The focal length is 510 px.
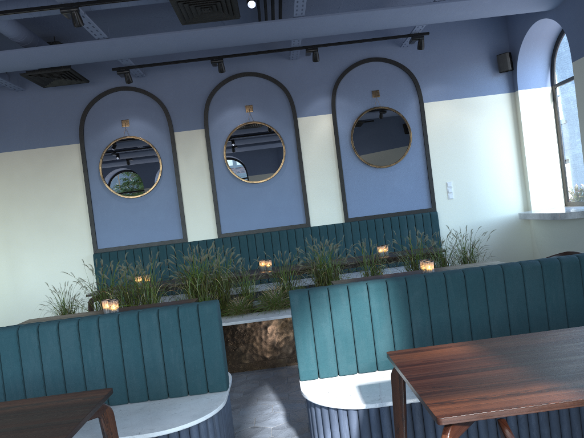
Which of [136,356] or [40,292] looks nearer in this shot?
[136,356]

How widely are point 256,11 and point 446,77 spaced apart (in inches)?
110

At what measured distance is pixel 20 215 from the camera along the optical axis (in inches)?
274

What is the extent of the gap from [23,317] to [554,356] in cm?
698

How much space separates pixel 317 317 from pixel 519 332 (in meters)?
1.13

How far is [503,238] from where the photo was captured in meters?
7.14

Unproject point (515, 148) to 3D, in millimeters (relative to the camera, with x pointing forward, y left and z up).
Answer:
(7132, -3149, 993)

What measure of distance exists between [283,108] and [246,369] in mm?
3806

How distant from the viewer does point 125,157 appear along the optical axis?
6.98 m

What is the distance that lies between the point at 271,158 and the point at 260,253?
1.33 m

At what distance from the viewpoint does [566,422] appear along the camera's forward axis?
7.97 ft

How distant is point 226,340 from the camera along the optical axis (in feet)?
15.0

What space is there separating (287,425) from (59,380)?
1445mm

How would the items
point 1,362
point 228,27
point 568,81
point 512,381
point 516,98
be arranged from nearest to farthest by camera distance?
1. point 512,381
2. point 1,362
3. point 228,27
4. point 568,81
5. point 516,98

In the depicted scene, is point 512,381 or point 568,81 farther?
point 568,81

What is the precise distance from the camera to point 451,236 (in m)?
7.12

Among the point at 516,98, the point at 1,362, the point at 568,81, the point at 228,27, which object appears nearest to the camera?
the point at 1,362

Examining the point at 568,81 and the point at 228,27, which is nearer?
the point at 228,27

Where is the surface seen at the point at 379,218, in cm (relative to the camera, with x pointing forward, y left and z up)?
(707, -122, 1)

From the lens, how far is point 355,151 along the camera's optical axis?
23.1 feet

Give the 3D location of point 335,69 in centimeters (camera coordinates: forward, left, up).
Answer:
(705, -61, 209)

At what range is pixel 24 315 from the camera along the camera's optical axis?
698 centimetres

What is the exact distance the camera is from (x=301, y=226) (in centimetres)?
704
